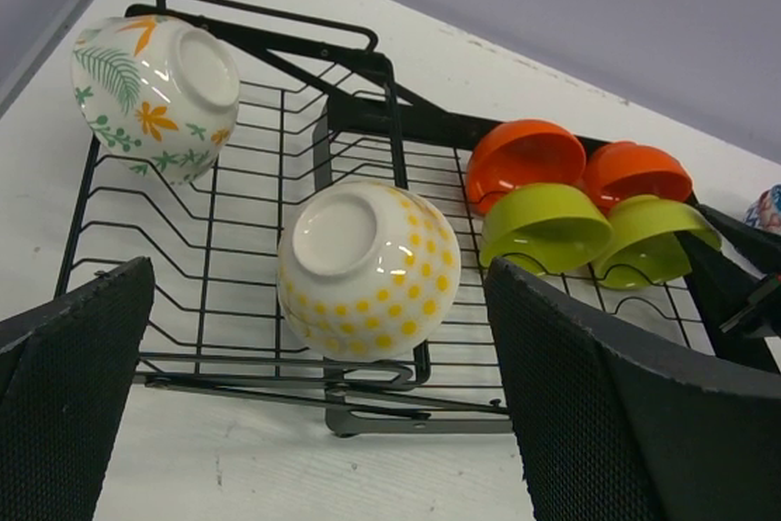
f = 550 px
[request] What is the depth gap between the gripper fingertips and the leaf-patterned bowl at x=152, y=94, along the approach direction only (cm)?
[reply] 15.7
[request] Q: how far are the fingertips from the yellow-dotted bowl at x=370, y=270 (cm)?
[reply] 12.8
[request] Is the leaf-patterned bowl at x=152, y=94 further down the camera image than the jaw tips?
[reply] no
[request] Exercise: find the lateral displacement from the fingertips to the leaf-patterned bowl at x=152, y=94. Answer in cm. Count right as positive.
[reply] -9.2
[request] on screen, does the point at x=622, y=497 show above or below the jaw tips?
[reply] below
